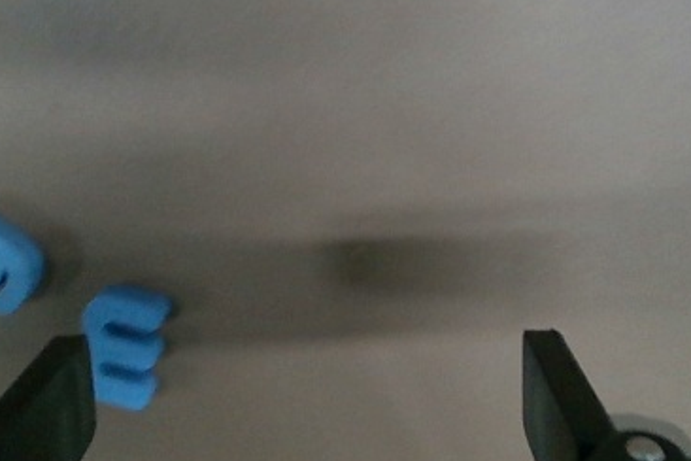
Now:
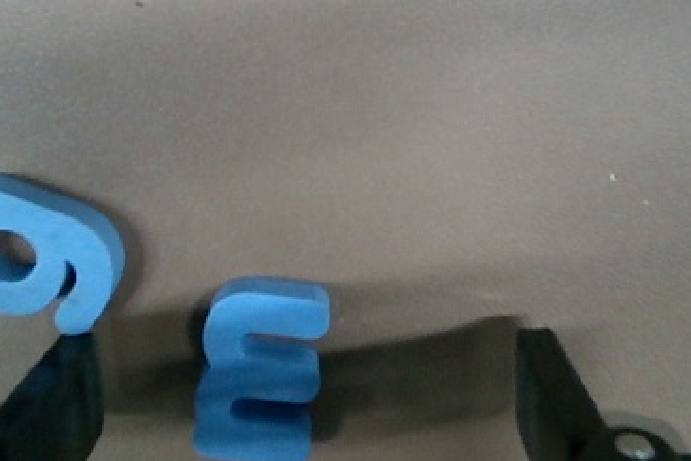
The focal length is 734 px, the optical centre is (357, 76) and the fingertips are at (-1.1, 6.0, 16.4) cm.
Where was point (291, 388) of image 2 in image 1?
[138, 359]
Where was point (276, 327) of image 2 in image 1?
[128, 320]
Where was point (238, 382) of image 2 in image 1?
[103, 351]
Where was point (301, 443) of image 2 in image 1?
[145, 393]
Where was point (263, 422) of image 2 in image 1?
[120, 379]
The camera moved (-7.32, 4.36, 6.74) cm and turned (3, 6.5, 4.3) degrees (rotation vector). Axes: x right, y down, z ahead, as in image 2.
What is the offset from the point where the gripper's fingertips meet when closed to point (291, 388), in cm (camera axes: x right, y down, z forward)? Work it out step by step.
Match in image 1: (138, 359)
Lens distortion: small
With the camera's turn undone = (138, 359) rotated by (-3, -6.5, -4.3) degrees = (63, 437)
Parallax in x = 63 - 291 = -228 px
Pixels from centre = 63 - 357 = -294 px
Depth = (focal length * move right - pixels from centre * move ahead) / parallax = (734 * (-7.32) - (-294) * 6.74) / (-228) = (-5372.88 - (-1981.56)) / (-228) = -3391.32 / (-228) = 14.9 cm
Right of the camera = (x - centre x) * depth / focal length = (291 - 357) * 14.9 / 734 = -1.3 cm
Down from the camera = (y - centre y) * depth / focal length = (388 - 76) * 14.9 / 734 = 6.3 cm
From the fingertips = (right, down, depth) - fingertips = (-1.3, 6.3, 14.9) - (-1.1, 6.0, 16.4) = (-0.2, 0.3, -1.5) cm
Between the fingers? yes
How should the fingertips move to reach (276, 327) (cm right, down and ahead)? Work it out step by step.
Match in image 1: (128, 320)
Lens distortion: small
With the camera's turn undone = (128, 320) rotated by (-3, -6.5, -4.3) degrees = (49, 396)
Parallax in x = 49 - 276 = -227 px
Pixels from centre = 49 - 357 = -308 px
Depth = (focal length * move right - pixels from centre * move ahead) / parallax = (734 * (-7.32) - (-308) * 6.74) / (-227) = (-5372.88 - (-2075.92)) / (-227) = -3296.96 / (-227) = 14.5 cm
Right of the camera = (x - centre x) * depth / focal length = (276 - 357) * 14.5 / 734 = -1.6 cm
Down from the camera = (y - centre y) * depth / focal length = (327 - 76) * 14.5 / 734 = 5.0 cm
From the fingertips = (right, down, depth) - fingertips = (-1.6, 5.0, 14.5) - (-1.1, 6.0, 16.4) = (-0.5, -1.0, -1.9) cm
Between the fingers? maybe
